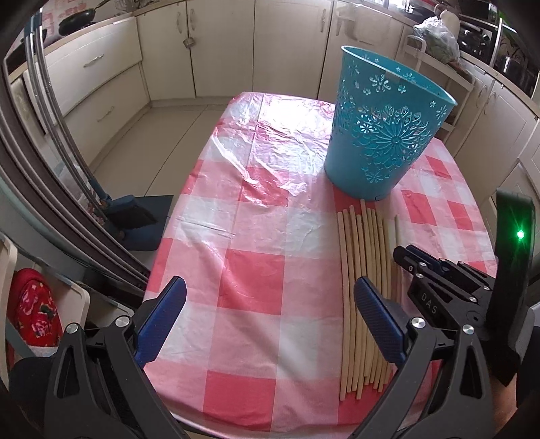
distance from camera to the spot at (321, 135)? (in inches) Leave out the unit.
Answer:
11.9
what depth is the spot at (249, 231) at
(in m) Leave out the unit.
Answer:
0.203
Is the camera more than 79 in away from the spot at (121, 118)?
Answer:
no
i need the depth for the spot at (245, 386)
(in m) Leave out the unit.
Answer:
0.122
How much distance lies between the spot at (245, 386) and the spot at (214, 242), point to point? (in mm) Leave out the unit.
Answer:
133
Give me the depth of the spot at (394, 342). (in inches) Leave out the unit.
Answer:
2.4
